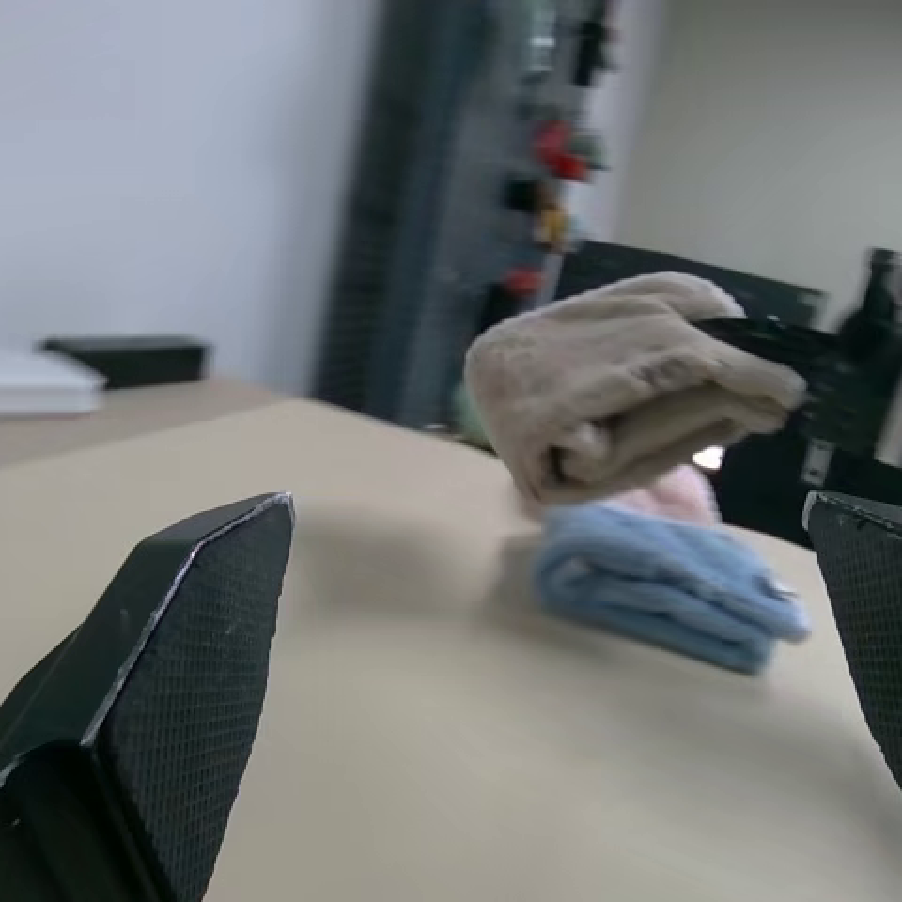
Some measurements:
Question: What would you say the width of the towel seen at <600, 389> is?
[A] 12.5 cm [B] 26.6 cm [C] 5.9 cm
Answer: A

